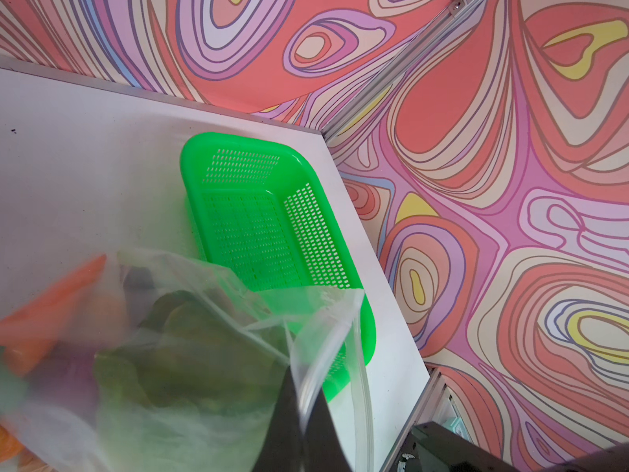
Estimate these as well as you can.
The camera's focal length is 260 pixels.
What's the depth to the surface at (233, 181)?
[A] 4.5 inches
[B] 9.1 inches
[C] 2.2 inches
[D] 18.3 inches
[D]

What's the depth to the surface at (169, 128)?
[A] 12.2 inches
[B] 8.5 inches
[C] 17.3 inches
[C]

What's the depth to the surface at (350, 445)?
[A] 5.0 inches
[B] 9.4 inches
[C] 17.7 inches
[C]

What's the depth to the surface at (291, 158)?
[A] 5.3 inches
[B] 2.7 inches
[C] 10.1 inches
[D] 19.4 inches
[D]

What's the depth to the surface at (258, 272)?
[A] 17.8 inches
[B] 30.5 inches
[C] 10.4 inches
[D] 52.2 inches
[A]

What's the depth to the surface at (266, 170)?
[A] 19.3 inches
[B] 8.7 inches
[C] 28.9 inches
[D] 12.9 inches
[A]

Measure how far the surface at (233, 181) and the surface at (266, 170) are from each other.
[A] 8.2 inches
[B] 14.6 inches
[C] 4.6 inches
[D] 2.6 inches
[D]

